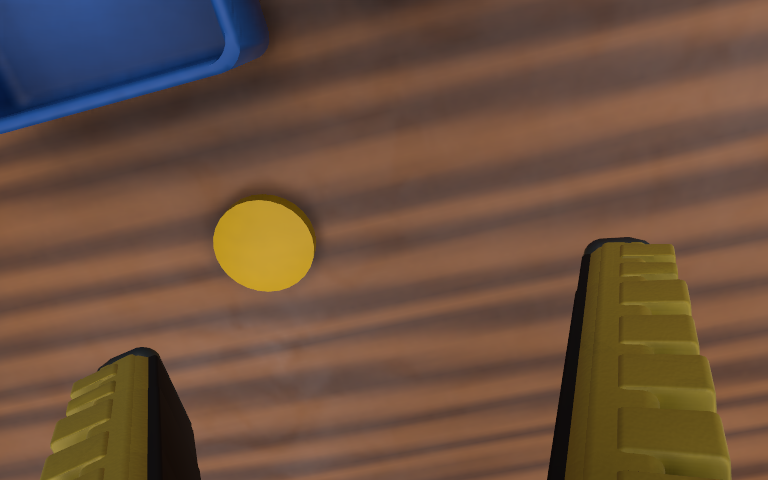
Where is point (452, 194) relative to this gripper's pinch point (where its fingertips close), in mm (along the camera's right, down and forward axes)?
(29, -44, 72)

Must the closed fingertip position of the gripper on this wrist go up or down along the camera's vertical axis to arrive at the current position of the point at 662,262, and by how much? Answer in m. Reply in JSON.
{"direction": "up", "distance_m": 0.022}

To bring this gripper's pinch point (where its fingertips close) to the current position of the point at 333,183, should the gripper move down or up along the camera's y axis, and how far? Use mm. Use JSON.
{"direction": "up", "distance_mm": 49}

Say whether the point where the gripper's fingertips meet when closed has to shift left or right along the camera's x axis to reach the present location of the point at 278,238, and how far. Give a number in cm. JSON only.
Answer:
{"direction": "left", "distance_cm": 3.9}

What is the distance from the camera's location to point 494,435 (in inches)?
10.24

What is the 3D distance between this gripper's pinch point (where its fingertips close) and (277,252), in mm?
85

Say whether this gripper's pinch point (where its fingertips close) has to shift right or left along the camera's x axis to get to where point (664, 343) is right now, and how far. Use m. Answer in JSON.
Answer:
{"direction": "right", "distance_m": 0.047}

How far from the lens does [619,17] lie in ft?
0.602

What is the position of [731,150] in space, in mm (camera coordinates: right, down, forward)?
(131, -34, 202)

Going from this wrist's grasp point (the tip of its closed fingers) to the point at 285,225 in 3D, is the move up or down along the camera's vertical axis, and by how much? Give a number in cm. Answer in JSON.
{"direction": "up", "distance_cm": 3.2}

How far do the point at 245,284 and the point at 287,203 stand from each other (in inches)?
1.53

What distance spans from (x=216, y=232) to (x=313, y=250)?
0.126ft

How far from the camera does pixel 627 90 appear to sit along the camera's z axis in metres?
0.193

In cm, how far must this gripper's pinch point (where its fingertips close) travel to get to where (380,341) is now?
10.2

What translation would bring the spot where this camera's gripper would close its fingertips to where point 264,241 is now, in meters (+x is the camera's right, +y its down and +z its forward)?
(-0.044, -0.026, 0.070)

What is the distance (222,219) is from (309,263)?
38mm

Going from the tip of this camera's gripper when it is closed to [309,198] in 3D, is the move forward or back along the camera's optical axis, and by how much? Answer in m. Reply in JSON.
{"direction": "forward", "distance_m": 0.073}

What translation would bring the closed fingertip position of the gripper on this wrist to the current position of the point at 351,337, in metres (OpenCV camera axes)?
(-0.012, 0.017, 0.100)

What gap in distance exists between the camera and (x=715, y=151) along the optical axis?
20.2 cm

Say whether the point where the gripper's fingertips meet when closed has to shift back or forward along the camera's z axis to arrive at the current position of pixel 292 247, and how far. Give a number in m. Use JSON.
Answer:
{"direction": "forward", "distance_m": 0.071}
